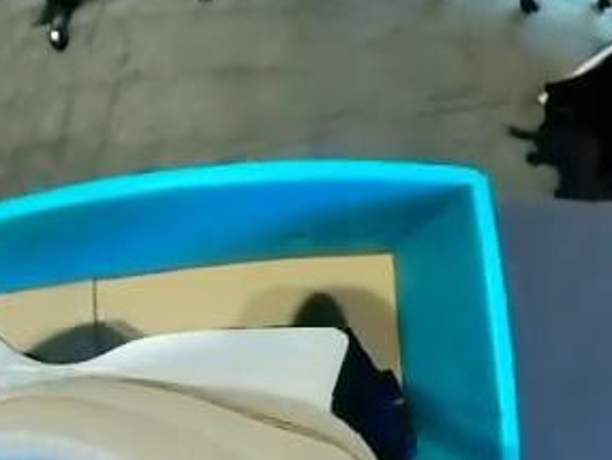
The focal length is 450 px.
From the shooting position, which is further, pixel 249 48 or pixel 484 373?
pixel 249 48

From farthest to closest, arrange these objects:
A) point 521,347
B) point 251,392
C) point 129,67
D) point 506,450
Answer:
point 129,67 > point 521,347 > point 506,450 > point 251,392

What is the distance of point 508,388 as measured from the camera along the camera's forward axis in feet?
0.519

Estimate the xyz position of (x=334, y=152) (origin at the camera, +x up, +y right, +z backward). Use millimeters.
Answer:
(205, 70, -1190)

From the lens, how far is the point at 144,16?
1.309 m

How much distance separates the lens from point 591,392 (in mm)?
300

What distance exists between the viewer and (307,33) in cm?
130.8

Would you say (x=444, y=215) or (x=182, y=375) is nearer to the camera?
(x=182, y=375)

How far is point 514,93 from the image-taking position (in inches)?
51.60

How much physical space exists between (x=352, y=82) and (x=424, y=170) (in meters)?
1.156

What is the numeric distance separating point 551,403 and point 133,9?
5.163ft

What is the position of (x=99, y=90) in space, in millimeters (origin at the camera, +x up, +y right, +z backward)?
(442, -631, -1220)

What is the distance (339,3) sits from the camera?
1356mm

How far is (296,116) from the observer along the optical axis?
3.993ft

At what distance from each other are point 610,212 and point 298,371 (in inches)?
14.64

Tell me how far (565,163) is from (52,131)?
5.108 ft

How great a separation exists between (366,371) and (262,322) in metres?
0.176

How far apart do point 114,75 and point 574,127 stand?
139.9 cm

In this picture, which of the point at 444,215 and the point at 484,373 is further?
the point at 444,215

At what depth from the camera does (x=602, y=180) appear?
3.969 ft

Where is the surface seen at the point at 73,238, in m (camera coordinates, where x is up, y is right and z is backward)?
(0.003, -0.118, -0.207)

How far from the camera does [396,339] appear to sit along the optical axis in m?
0.294

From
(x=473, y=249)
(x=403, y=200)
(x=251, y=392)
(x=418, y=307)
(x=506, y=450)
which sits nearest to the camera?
(x=251, y=392)
